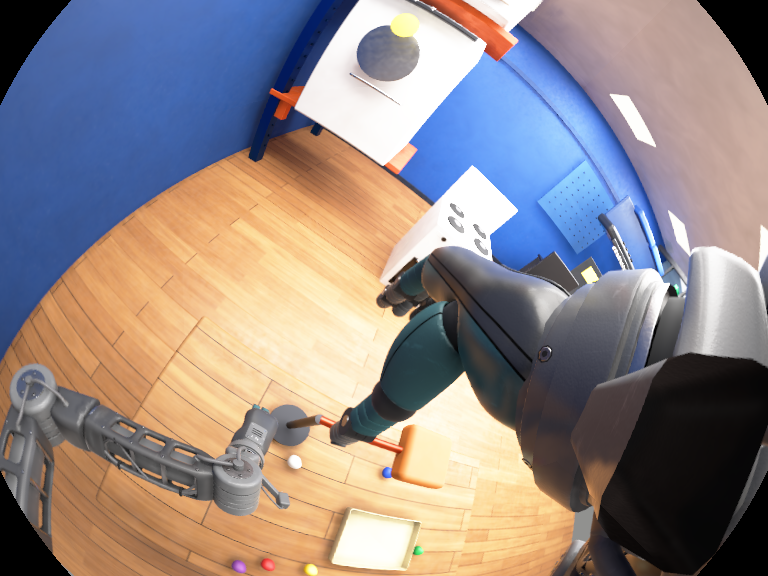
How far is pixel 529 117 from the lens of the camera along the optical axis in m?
2.658

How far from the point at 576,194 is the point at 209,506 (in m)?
4.857

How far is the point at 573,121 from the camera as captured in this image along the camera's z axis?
2420 millimetres

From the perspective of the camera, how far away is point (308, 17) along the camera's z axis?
1.305 meters

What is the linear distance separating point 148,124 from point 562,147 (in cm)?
468.8

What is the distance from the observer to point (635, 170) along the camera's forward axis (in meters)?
2.384

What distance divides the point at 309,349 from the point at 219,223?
1.248 metres

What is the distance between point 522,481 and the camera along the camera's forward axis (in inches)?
80.35

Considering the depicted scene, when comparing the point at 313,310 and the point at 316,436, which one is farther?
the point at 313,310

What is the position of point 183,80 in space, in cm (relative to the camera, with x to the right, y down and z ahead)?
(-132.8, -137.5, 91.1)

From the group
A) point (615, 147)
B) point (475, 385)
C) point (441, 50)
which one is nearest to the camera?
point (475, 385)

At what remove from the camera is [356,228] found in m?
2.652

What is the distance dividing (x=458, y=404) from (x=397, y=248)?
1.654 m

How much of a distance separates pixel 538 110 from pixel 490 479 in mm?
4569

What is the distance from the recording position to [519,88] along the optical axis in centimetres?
242.3

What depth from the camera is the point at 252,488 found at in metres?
0.223

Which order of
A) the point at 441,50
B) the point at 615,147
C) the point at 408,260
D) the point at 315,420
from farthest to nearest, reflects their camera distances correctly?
the point at 615,147, the point at 408,260, the point at 441,50, the point at 315,420

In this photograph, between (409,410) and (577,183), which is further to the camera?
(577,183)

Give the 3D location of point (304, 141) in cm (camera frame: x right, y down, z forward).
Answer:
(-110.6, -203.8, 304.7)

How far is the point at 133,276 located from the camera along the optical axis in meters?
1.122

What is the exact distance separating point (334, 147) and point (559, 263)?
11.099 ft

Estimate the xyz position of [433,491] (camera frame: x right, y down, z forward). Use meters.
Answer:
(0.184, 0.758, 0.731)
